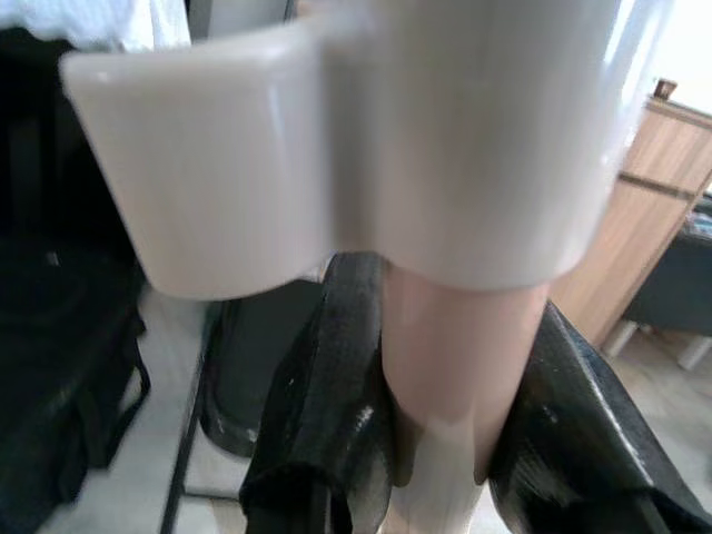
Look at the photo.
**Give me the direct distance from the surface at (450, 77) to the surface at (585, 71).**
0.014m or so.

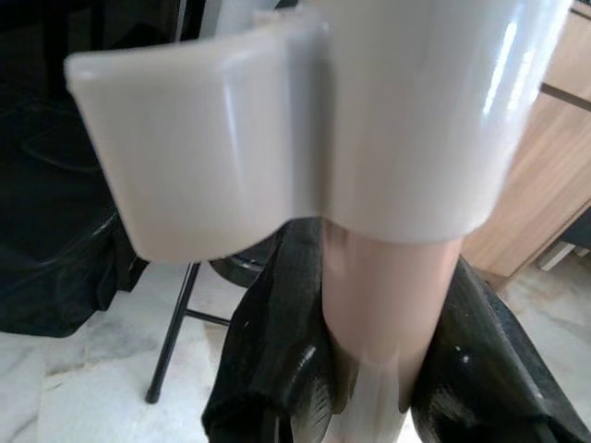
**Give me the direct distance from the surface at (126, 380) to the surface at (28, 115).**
0.616m or so.

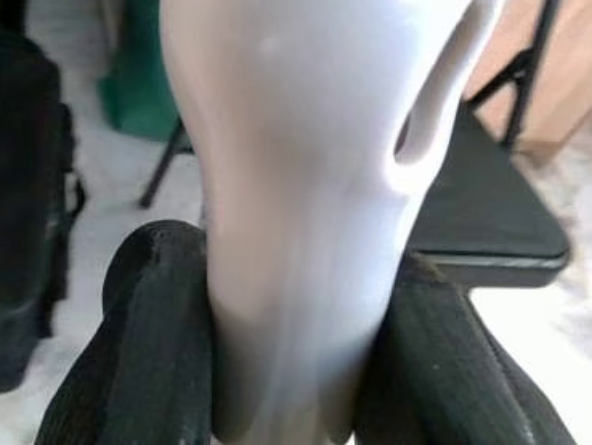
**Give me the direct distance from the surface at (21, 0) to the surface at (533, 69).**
0.756m or so.

